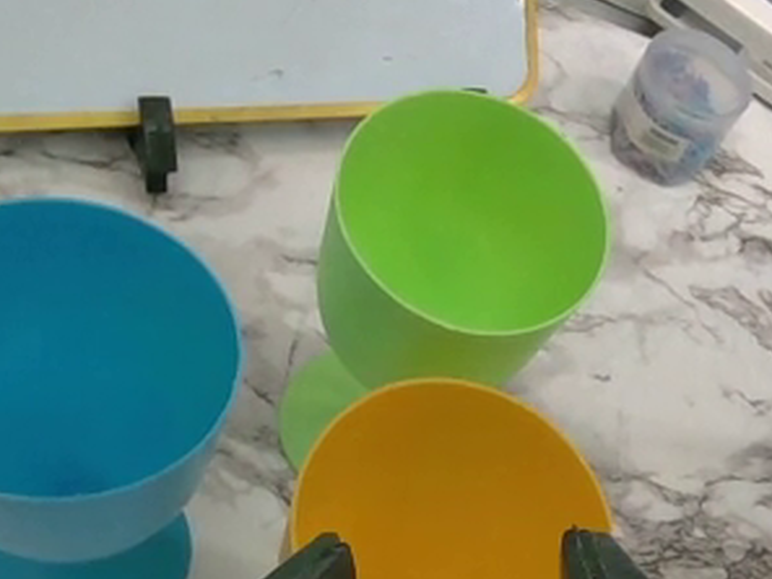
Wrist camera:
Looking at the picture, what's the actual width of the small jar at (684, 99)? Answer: ~5.5 cm
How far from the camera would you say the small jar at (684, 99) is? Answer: ~50.4 cm
